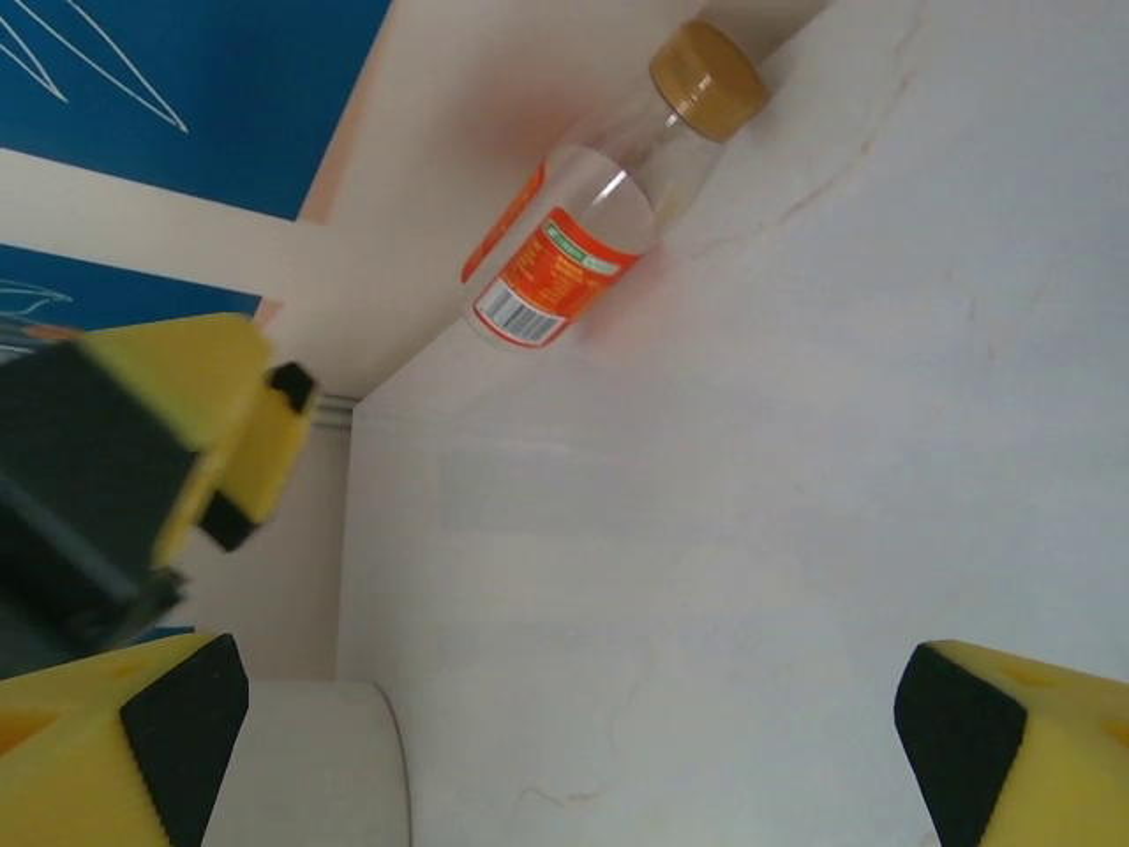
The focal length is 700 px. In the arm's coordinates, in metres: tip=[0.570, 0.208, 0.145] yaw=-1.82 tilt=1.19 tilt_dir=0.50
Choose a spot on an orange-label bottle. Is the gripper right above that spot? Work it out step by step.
Orange-label bottle: at (561, 269)
Where the gripper would land: (1046, 655)
Offset right in the picture ≈ -0.138 m
Offset up in the picture ≈ 0.148 m
Picture right, in the arm's axes = (cos(yaw), sin(yaw)) = (cos(-1.82), sin(-1.82)) = (-0.247, -0.969)
Picture up, in the arm's axes = (-sin(yaw), cos(yaw)) = (0.969, -0.247)
Move = offset right · picture right + offset up · picture up = -0.138 · (-0.247, -0.969) + 0.148 · (0.969, -0.247) = (0.177, 0.097) m
Goal = tip + move = (0.570, 0.208) + (0.177, 0.097) = (0.747, 0.305) m
Length of the move = √(0.177² + 0.097²) = 0.202 m
Lined up (within 0.02 m)? 0.202 ≥ 0.02, so no
